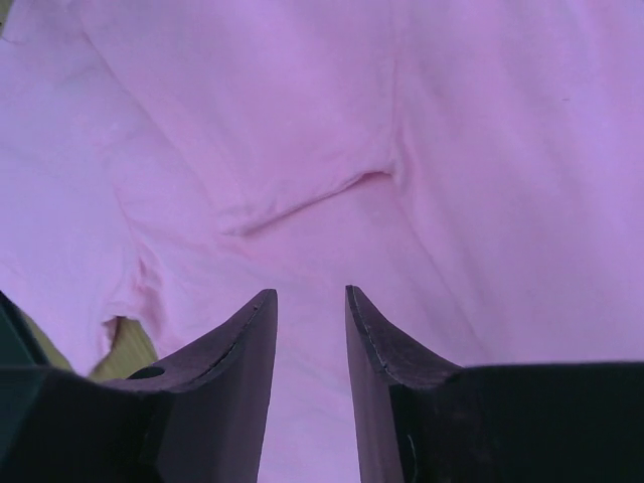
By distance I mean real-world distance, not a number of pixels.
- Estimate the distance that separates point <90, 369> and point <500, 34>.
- 14.0in
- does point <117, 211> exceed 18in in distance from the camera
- nope
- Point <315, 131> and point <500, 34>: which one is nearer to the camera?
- point <500, 34>
